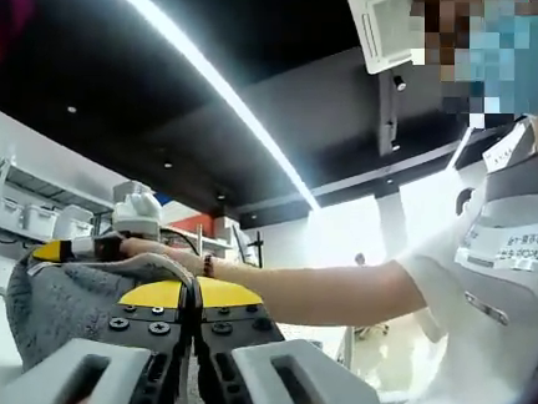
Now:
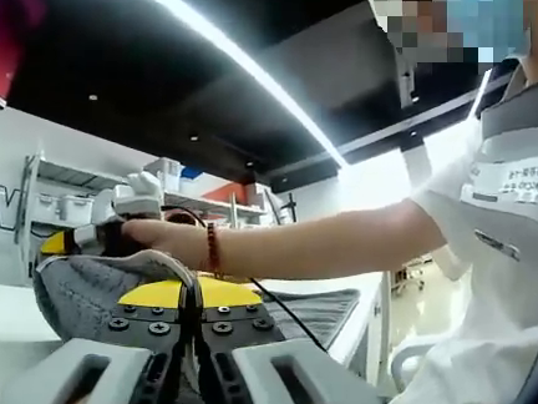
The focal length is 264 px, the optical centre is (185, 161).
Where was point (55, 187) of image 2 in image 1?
[21, 194]
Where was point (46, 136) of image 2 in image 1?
[18, 141]
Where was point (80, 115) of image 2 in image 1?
[55, 125]
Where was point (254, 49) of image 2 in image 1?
[240, 83]
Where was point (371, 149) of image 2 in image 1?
[345, 193]
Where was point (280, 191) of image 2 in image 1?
[248, 227]
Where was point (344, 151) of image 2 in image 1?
[317, 193]
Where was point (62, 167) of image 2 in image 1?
[32, 176]
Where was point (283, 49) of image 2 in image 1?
[269, 86]
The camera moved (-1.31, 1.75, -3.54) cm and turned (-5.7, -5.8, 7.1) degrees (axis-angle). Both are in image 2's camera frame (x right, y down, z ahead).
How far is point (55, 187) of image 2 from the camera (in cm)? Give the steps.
Match in image 1: (21, 194)
Lens distortion: too large to triangulate
Estimated depth ≈ 274.2 cm
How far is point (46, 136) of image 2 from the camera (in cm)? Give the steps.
Match in image 1: (18, 141)
Lens distortion: too large to triangulate
Estimated depth ≈ 292.1 cm
